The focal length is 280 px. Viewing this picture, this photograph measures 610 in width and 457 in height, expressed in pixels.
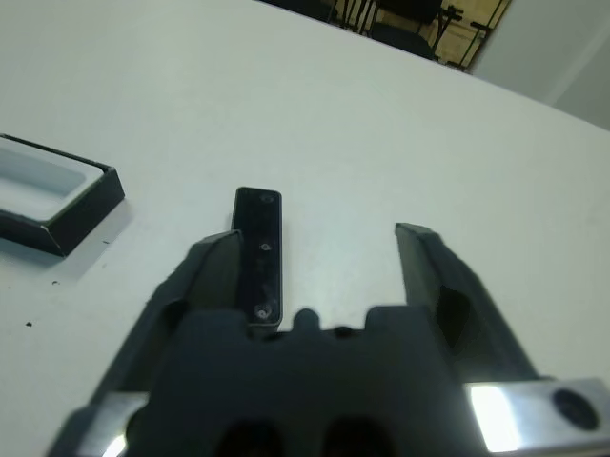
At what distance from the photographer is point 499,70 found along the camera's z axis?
85.40 inches

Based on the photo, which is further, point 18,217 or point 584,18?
point 584,18

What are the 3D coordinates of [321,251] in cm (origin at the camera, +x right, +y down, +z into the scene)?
(0.4, 0.5, 17.9)

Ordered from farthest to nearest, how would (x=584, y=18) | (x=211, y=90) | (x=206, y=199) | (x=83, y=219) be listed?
(x=584, y=18) → (x=211, y=90) → (x=206, y=199) → (x=83, y=219)

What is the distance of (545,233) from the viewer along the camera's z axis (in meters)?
0.26

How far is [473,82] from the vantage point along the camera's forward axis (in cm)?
51.3

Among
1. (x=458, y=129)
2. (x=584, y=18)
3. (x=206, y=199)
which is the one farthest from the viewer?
(x=584, y=18)

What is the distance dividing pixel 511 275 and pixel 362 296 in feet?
0.41

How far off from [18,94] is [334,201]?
254 millimetres

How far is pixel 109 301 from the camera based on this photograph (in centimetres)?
12.9

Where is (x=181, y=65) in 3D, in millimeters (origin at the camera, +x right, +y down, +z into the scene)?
(-138, -186, 291)

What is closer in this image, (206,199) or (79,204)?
(79,204)

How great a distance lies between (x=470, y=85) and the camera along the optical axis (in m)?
0.50

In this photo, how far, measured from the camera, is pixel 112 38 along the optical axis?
29.6 centimetres

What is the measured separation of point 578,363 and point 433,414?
20.1 centimetres

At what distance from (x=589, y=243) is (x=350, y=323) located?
10.71 inches

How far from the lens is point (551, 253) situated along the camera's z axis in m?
0.24

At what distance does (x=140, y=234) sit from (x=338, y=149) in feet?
0.58

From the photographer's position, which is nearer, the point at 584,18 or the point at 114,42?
the point at 114,42

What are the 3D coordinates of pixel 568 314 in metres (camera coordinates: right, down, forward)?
(0.180, 0.050, 0.197)

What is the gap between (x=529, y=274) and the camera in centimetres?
21.4

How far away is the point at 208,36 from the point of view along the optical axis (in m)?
0.35

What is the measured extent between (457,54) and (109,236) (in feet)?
9.65
